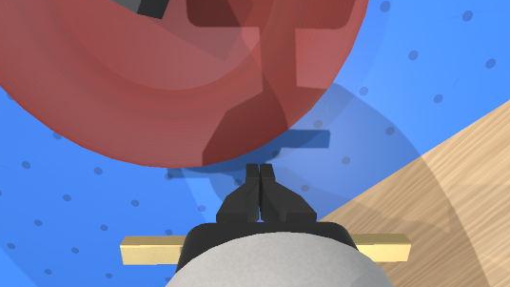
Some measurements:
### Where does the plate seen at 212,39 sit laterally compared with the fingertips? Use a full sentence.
Seen from the wrist camera, the plate seen at 212,39 is offset from the fingertips by 2.5 cm left.

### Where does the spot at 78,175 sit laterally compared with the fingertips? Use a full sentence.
Seen from the wrist camera, the spot at 78,175 is offset from the fingertips by 11.4 cm left.

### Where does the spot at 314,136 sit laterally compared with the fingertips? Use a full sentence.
Seen from the wrist camera, the spot at 314,136 is offset from the fingertips by 3.4 cm right.

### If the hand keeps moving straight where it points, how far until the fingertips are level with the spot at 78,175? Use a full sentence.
Moving straight along its axis, the tool tip reaches the level of the spot at 78,175 after 1.1 cm.

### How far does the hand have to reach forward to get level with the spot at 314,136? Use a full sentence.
Projected onto the approach axis, the distance from the fingertips to the spot at 314,136 comes to 0.9 cm.

